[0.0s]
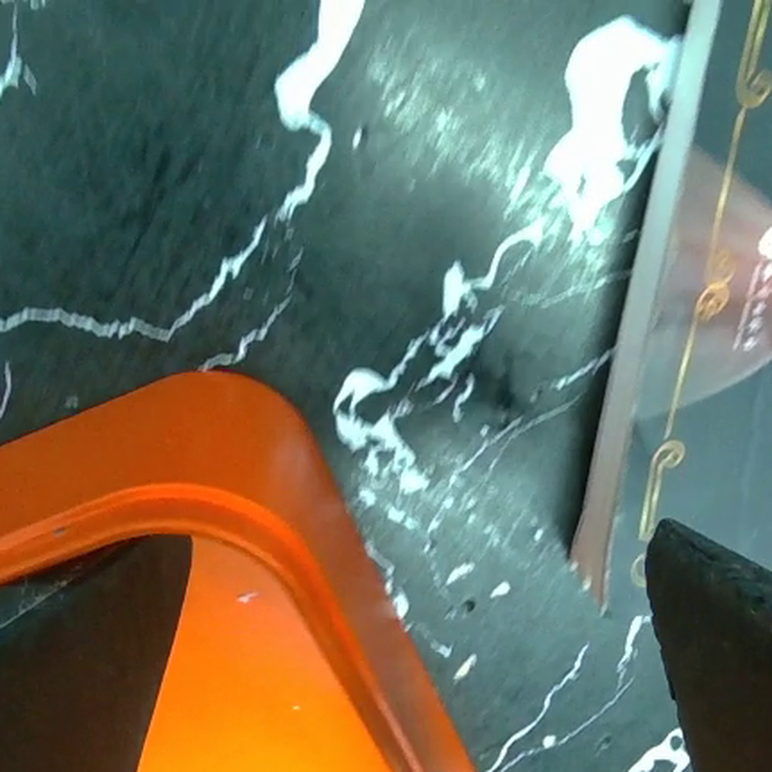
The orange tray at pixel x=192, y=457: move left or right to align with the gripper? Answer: Right
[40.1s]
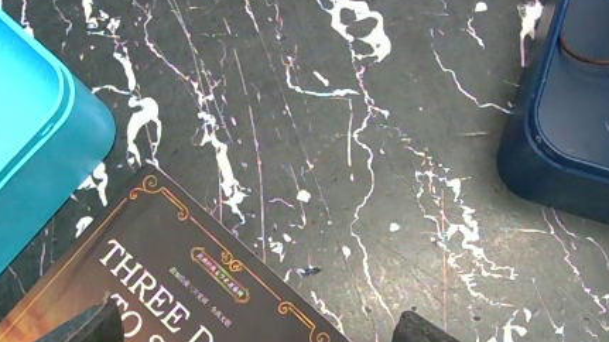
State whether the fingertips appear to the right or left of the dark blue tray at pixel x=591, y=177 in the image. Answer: Left
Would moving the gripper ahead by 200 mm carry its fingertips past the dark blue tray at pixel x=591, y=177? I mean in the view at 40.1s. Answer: Yes
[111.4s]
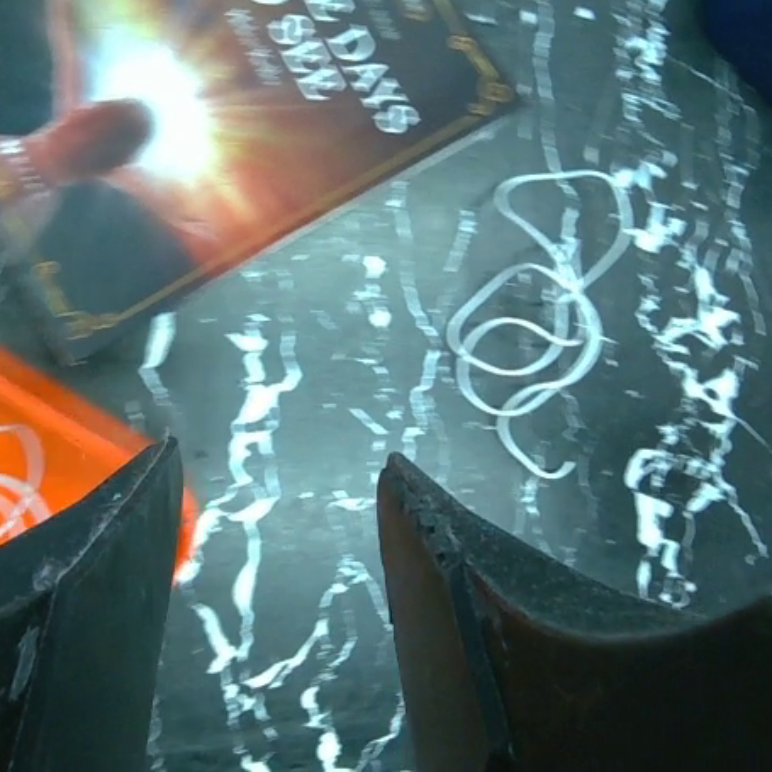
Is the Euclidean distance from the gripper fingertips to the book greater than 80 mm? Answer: Yes
